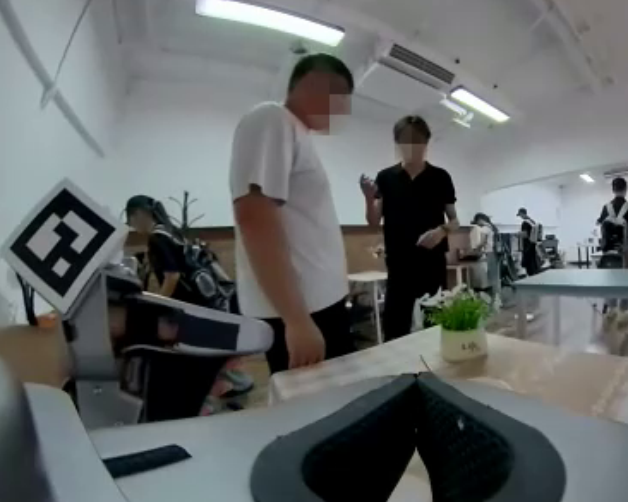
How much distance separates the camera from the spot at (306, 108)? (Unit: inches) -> 30.6 inches
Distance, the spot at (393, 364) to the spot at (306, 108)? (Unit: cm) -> 77.9 centimeters
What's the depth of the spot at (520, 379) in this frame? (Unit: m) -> 0.359 meters
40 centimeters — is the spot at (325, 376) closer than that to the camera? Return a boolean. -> false
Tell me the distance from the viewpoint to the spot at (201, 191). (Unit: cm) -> 290.4 centimeters
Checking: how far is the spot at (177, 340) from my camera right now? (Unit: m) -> 0.151 meters
